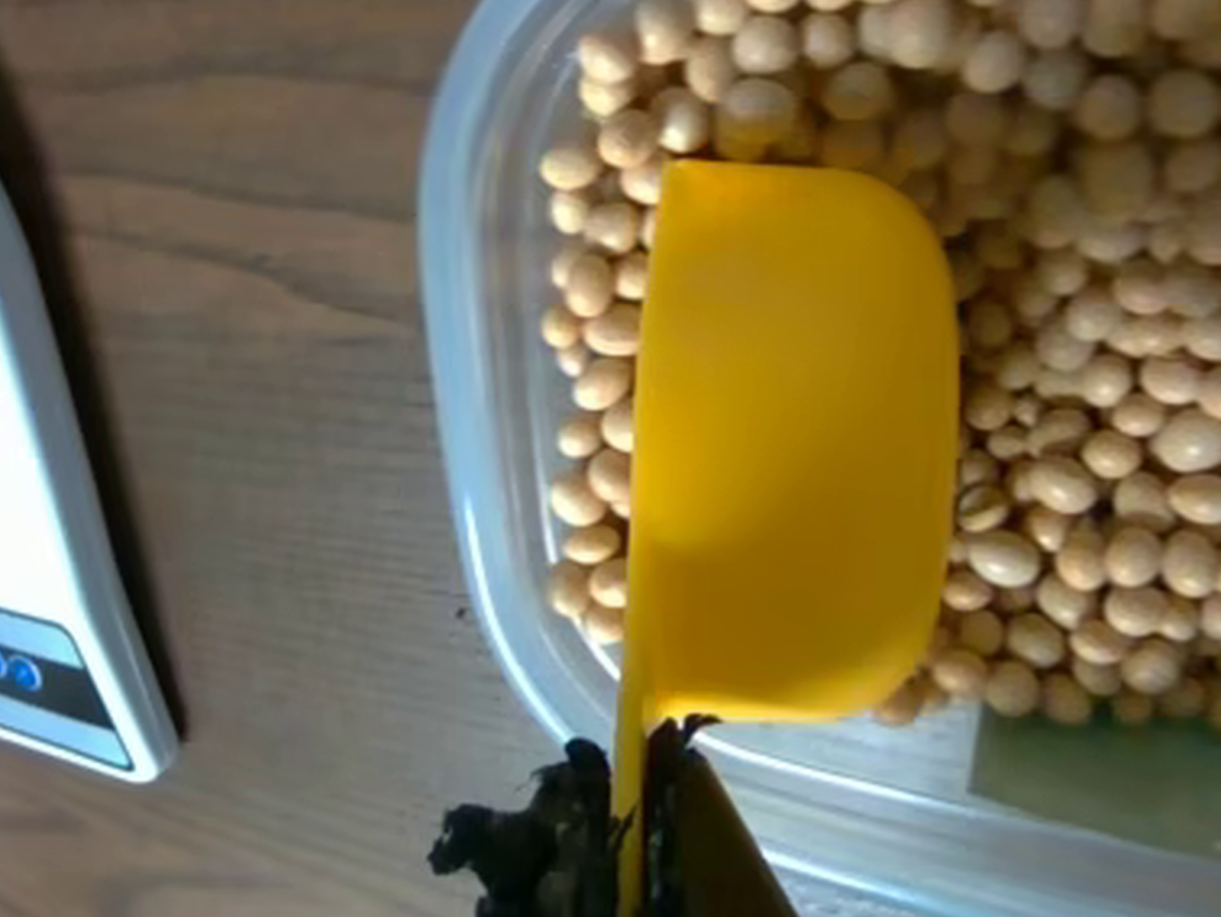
Teleop here, how wide is the scoop at 793,408 so I can set the jaws? Answer in a sentence.
I'd put it at 32 millimetres.
How long is the scoop at 793,408, as best you can tell? Tell me briefly.
Somewhere around 56 millimetres.
